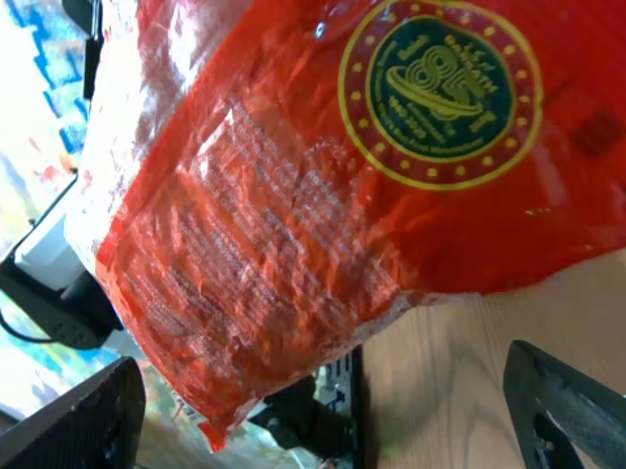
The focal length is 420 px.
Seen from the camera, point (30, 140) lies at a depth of 39.8 inches.
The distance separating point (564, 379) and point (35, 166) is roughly 48.4 inches.
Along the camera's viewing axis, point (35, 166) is 41.1 inches out.
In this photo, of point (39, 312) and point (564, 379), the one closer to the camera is point (564, 379).
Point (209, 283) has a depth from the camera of 3.7 inches.
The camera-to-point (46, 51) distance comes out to 35.9 inches.
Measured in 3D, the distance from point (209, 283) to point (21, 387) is 73.2 inches.
